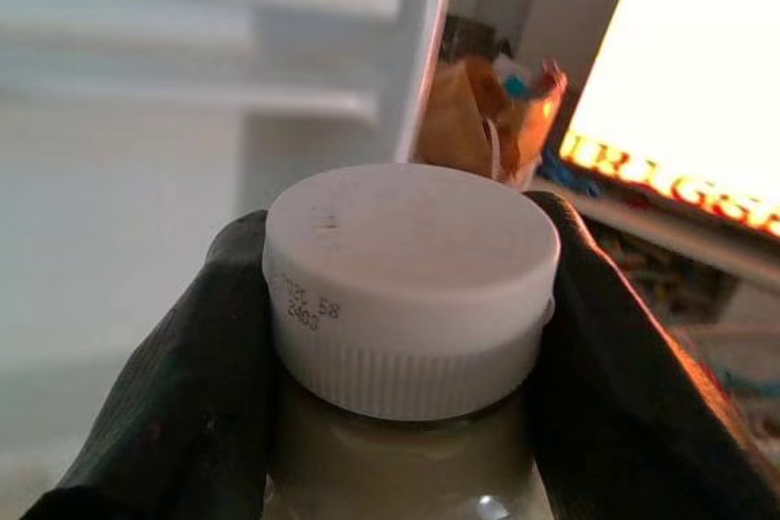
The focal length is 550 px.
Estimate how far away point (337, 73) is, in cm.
24.7
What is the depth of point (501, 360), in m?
0.060
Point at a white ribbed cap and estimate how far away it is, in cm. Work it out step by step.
Pixel: (410, 272)
Endpoints: (265, 278), (548, 306)
Span in pixels = sqrt((548 - 265)^2 + (306 - 278)^2) = 284 px
Actual span: about 3.3 cm
Depth = focal length * actual span / span in pixels = 550 * 3.3 / 284 = 6.4 cm
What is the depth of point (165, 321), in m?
0.064
